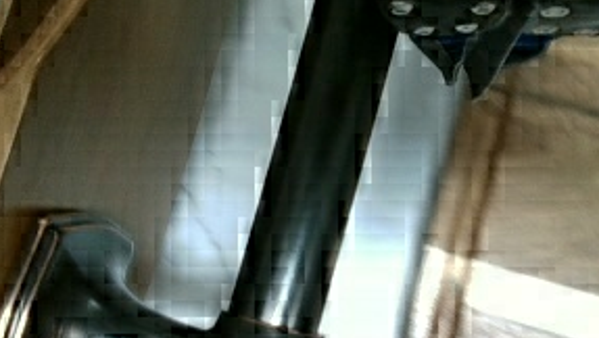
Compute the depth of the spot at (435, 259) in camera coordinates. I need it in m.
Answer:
0.208 m
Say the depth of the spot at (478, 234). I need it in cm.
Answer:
20.9 cm
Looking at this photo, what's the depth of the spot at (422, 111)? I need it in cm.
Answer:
22.0 cm
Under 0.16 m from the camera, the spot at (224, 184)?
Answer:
nope
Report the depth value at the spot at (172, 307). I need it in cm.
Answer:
21.8 cm
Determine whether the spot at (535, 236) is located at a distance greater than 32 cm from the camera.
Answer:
nope
